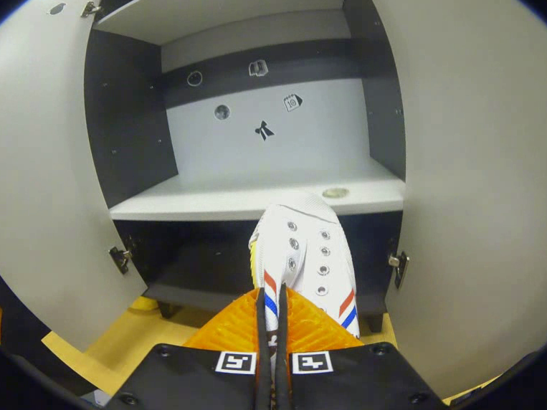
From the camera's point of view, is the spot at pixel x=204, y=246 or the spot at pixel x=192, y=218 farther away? spot at pixel x=204, y=246
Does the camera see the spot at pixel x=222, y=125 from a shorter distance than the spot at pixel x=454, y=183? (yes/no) No.
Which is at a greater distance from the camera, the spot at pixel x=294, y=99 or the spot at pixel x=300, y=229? spot at pixel x=294, y=99
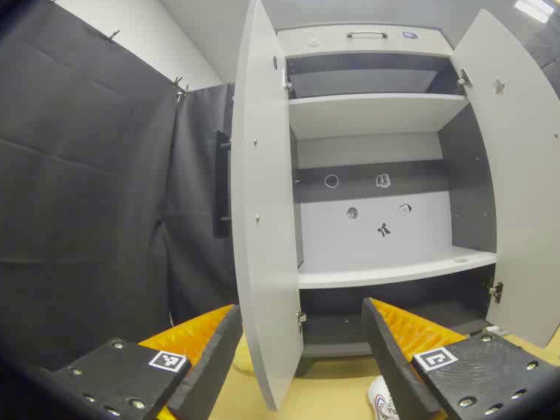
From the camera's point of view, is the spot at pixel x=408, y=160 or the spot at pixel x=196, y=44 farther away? spot at pixel x=196, y=44
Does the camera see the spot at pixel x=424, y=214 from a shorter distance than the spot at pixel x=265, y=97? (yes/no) No.
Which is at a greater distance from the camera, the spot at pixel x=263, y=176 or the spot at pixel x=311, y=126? spot at pixel x=311, y=126
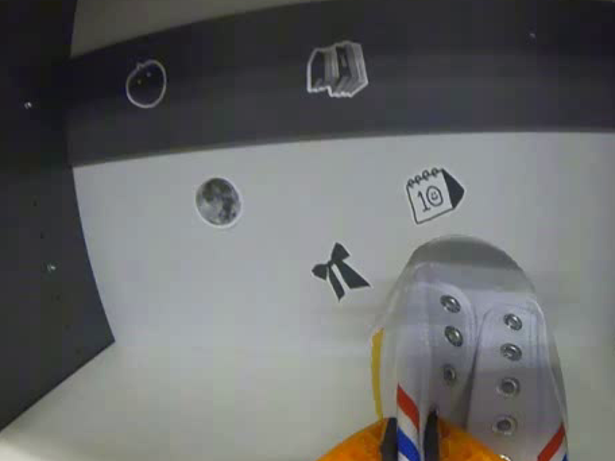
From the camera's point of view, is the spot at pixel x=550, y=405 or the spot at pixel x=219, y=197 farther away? spot at pixel x=219, y=197
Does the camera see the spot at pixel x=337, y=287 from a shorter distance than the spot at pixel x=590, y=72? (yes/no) No.
